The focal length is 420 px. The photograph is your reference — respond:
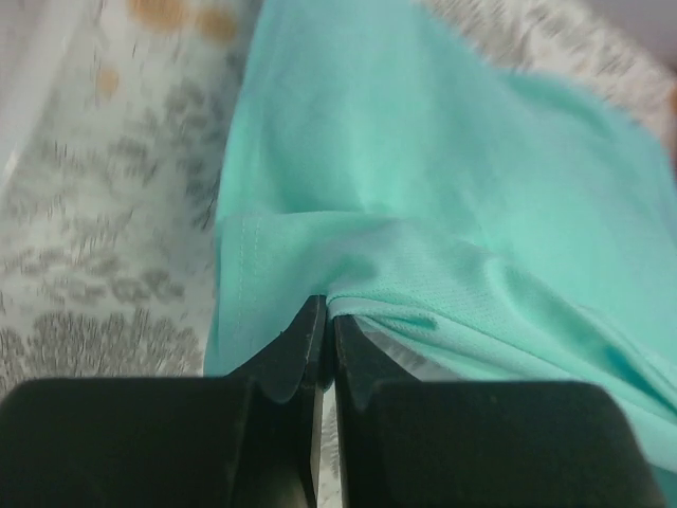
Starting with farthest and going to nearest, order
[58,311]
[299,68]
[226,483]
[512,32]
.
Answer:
1. [512,32]
2. [58,311]
3. [299,68]
4. [226,483]

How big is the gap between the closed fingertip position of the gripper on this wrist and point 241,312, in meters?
0.062

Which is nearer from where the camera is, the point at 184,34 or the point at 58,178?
the point at 58,178

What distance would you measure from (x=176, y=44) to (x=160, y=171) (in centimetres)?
8.7

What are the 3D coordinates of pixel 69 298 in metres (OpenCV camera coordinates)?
(-0.159, 0.025, 0.251)

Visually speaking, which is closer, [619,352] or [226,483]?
[226,483]

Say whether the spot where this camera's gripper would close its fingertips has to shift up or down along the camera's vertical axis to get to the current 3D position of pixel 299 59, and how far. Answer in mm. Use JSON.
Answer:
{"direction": "up", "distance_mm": 126}

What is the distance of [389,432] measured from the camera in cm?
3.0

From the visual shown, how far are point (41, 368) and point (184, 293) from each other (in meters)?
0.092

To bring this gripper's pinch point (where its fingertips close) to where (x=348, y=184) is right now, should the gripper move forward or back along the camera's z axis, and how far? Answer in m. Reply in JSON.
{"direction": "forward", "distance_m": 0.068}

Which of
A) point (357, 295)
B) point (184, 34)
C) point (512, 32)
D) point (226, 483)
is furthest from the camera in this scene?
point (512, 32)

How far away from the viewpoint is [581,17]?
440 mm

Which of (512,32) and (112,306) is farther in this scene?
(512,32)

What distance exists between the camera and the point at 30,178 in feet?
0.796

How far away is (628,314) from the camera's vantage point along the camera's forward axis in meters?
0.290

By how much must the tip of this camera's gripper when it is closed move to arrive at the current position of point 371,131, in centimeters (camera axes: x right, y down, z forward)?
(2.5, -8.9, 8.4)

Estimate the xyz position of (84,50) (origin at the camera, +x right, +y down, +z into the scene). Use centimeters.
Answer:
(-15.3, -12.9, 25.4)

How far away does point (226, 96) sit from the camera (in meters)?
0.290

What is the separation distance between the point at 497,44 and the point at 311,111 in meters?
0.272

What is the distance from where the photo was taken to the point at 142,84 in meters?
0.268

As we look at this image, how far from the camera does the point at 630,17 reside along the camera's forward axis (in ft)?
1.554

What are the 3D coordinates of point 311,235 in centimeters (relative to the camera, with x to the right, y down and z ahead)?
(-0.9, -1.1, 20.5)

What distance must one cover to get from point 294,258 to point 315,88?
95 mm

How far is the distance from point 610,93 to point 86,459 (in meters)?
0.576

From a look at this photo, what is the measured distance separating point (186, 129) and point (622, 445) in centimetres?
29.3

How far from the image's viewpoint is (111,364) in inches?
10.22

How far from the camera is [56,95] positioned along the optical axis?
0.248 meters
